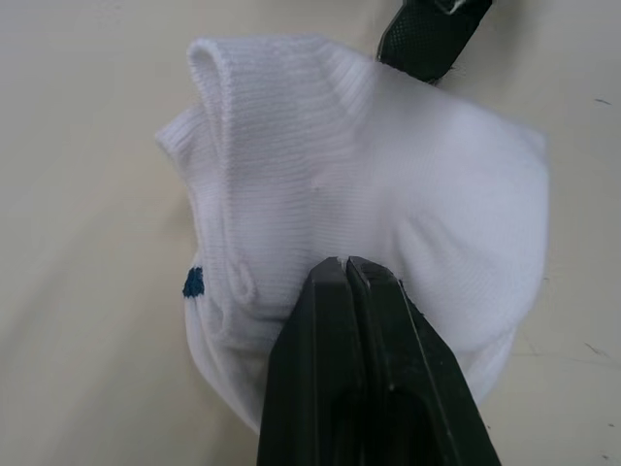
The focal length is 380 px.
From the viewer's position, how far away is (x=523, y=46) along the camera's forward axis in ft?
0.509

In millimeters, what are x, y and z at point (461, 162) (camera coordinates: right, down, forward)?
(43, -19, 109)

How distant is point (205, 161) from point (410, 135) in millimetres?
58

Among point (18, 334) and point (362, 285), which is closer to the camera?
point (362, 285)

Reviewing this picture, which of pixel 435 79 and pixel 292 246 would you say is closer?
pixel 292 246

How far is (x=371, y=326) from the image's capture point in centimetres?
6.4

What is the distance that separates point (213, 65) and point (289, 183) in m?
0.029

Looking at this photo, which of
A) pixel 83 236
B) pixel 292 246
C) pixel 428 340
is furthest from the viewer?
pixel 83 236

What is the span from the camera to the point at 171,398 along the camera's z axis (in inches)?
3.60

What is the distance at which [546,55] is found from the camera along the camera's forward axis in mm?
153

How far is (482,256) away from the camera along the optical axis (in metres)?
0.096

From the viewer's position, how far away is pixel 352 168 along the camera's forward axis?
10.1cm

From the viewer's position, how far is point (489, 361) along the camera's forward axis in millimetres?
89

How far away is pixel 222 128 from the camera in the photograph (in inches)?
3.17

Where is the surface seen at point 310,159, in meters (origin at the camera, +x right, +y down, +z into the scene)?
(0.000, -0.017, 0.093)

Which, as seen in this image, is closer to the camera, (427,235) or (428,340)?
(428,340)

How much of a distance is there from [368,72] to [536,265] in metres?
0.068

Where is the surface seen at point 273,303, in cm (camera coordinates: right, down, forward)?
(-0.8, 1.6, 8.2)

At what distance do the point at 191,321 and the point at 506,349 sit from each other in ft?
0.248

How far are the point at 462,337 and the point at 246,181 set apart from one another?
0.061 meters

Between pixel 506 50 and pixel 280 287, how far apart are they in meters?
0.139

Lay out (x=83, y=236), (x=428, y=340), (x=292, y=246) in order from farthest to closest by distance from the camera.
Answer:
(x=83, y=236)
(x=292, y=246)
(x=428, y=340)

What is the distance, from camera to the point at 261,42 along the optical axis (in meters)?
0.083
